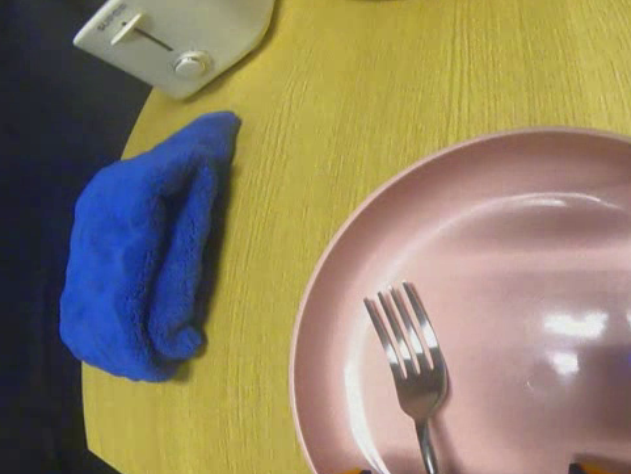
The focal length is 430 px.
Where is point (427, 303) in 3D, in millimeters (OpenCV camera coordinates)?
(38, 27, 144)

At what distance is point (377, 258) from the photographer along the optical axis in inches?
6.08

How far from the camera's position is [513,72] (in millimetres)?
169

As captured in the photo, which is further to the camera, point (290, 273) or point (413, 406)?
point (290, 273)

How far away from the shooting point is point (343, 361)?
152 millimetres

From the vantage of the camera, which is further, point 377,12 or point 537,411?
point 377,12

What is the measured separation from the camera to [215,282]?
0.228 m

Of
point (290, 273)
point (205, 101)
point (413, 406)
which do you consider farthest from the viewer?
point (205, 101)

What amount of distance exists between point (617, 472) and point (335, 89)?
24.0cm

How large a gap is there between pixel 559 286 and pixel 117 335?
193mm

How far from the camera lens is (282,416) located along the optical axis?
0.563 ft

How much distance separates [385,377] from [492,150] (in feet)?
0.321

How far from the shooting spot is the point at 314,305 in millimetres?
151

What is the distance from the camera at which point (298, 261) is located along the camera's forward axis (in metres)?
0.197

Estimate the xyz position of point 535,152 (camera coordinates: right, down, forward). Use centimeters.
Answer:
(6.8, -3.4, 12.5)

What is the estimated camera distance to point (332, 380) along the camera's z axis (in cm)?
14.9

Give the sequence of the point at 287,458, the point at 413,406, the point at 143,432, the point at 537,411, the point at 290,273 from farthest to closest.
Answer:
1. the point at 143,432
2. the point at 290,273
3. the point at 287,458
4. the point at 413,406
5. the point at 537,411

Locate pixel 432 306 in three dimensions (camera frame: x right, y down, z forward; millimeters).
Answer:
(40, 27, 143)

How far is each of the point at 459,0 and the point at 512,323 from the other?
213 mm

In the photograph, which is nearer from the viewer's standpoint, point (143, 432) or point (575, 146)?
point (575, 146)

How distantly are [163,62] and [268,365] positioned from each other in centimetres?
24.8

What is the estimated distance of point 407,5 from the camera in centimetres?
23.2

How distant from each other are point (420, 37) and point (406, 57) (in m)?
0.018
